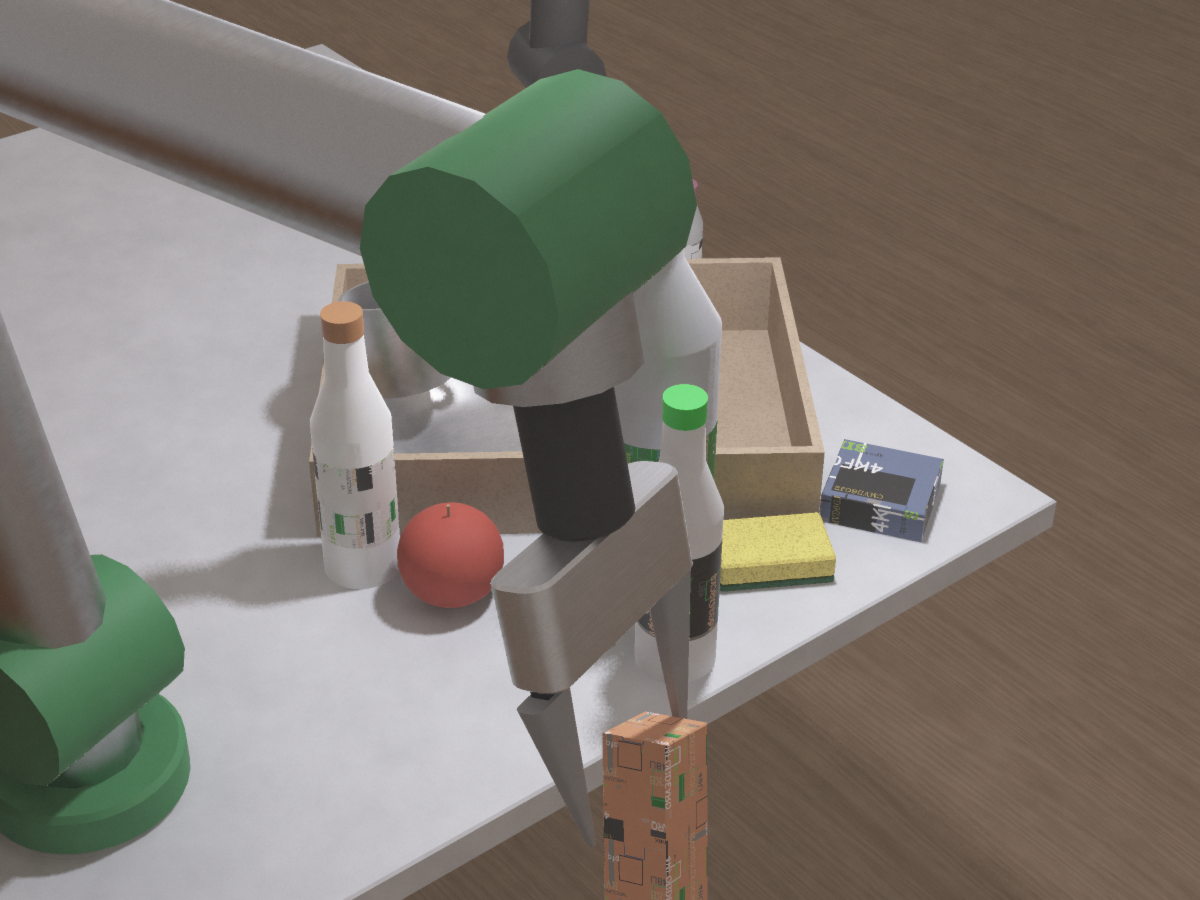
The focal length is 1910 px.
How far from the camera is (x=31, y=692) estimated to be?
116.5 cm

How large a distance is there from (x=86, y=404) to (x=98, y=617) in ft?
1.638

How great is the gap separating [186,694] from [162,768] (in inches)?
4.48

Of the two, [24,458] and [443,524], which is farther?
[443,524]

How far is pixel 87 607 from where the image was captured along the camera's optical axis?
3.929 ft

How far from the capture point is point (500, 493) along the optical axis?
4.919ft

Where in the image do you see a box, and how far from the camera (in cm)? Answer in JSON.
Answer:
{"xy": [881, 490], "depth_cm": 152.6}

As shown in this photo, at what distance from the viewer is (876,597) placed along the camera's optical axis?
1463 mm

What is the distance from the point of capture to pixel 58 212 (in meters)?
1.943

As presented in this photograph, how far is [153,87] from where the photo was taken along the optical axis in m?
0.879

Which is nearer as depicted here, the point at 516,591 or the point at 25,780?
the point at 516,591

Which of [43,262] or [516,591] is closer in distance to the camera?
[516,591]

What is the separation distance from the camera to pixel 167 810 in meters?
1.271

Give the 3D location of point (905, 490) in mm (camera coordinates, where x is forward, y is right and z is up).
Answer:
(1526, 244, -32)

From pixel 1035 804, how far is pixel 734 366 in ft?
2.614

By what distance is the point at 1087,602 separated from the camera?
8.229 ft

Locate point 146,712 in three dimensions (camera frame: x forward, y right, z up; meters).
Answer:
(1.306, -0.310, -0.180)

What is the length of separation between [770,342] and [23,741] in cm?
80.4

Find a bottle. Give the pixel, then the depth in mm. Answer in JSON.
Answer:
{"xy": [353, 459], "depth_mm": 1395}
